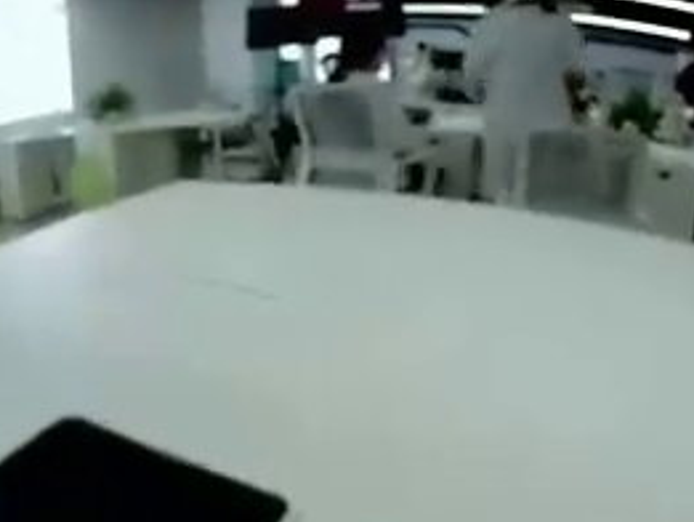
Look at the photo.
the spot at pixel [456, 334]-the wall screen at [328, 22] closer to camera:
The spot at pixel [456, 334]
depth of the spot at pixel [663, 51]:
5.5 metres
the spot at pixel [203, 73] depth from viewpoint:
6.6 metres
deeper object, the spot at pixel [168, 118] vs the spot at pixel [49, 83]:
The spot at pixel [49, 83]
